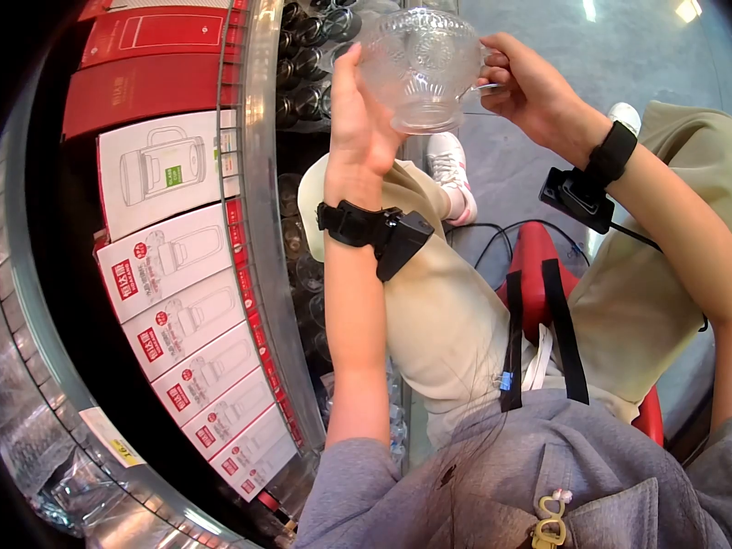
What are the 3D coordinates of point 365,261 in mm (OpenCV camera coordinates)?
(0, -12, 256)

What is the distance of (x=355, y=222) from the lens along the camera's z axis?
23.1 centimetres

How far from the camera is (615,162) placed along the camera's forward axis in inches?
5.13

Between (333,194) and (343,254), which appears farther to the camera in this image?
(343,254)

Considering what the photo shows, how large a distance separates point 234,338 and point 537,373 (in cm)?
42.3

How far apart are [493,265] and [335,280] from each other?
603 mm

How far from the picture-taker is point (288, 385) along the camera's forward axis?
45.5 centimetres

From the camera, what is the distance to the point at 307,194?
1.014 feet

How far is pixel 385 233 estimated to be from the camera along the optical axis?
25.3cm

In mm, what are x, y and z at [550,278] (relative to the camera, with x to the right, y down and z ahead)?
(302, 1, 393)

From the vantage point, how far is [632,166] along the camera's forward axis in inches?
4.72

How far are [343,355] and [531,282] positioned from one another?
1.121 feet

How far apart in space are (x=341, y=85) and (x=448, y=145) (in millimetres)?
549

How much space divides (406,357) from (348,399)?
109 millimetres

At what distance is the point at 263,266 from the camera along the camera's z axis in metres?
0.368

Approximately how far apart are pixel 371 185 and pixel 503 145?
0.583 metres

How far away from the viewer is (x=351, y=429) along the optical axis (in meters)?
0.245

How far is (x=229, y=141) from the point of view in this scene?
288 mm

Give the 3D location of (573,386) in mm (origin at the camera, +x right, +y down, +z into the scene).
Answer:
(266, 143, 269)
